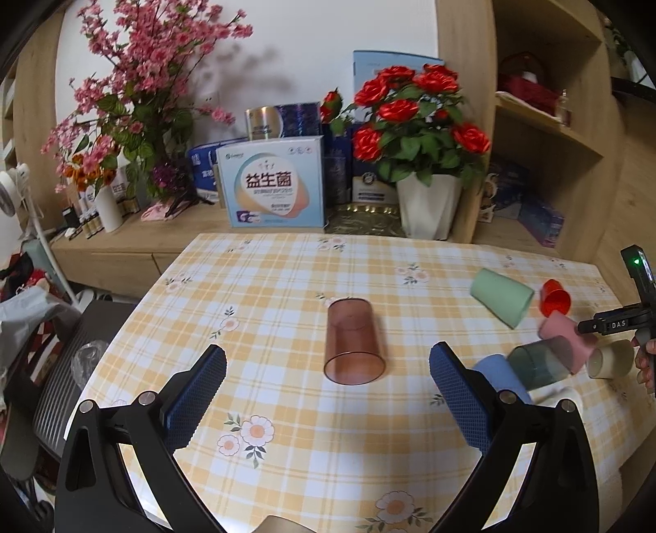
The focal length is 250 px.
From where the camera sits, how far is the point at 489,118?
1.154ft

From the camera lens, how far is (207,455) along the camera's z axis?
0.20 metres

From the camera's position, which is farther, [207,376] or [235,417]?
[235,417]

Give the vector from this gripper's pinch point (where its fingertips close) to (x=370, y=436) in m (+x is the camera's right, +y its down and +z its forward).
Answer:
(0.048, 0.142, 0.099)

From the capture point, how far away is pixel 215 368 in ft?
0.32

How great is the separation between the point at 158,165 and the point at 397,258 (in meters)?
0.90

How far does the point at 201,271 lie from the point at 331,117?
17.13 inches

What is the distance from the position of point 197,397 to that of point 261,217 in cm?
63.1

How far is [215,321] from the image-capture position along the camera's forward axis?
0.37 m

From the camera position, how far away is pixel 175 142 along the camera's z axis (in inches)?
30.79

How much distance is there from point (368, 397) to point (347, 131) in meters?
0.67

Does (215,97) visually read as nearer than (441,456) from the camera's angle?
No

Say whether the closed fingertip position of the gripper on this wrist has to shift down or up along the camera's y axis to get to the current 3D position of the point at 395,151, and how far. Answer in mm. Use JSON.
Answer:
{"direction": "up", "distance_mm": 261}

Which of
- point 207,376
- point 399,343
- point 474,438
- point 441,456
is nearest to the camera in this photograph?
point 474,438

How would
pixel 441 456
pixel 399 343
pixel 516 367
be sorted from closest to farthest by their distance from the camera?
pixel 441 456 < pixel 516 367 < pixel 399 343

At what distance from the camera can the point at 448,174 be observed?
0.43m

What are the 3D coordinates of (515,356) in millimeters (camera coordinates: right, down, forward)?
(243, 108, 244)

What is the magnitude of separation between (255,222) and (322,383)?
0.51 meters

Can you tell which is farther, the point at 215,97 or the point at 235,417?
the point at 215,97

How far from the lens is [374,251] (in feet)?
1.71

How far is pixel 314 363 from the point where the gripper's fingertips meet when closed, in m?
0.20

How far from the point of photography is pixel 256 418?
0.813 ft

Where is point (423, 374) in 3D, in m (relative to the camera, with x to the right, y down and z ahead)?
(0.125, 0.131, 0.288)

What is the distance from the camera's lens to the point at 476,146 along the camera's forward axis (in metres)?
0.35

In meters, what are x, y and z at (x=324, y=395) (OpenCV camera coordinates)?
(-0.003, 0.146, 0.274)

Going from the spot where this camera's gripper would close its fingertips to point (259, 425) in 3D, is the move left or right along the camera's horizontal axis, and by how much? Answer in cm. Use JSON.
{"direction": "left", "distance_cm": 7.5}

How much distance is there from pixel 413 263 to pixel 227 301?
35.7 centimetres
